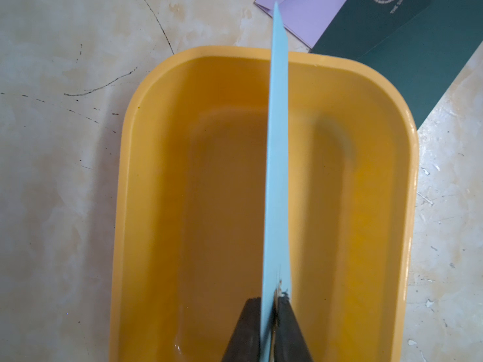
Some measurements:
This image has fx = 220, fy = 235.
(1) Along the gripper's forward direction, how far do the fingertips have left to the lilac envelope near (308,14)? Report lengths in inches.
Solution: 6.5
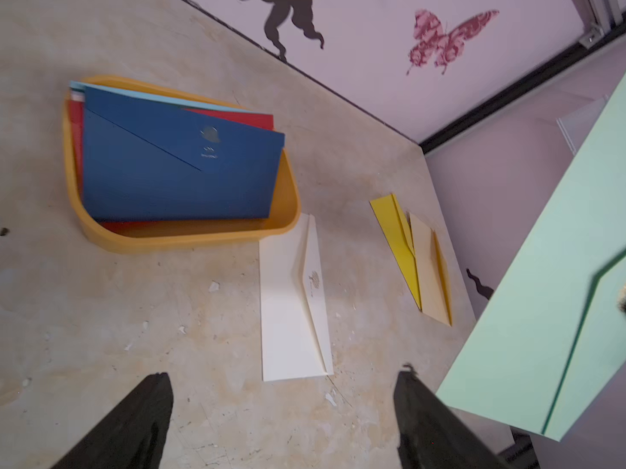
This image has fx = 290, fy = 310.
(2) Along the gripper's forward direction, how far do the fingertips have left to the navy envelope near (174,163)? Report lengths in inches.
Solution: 8.6
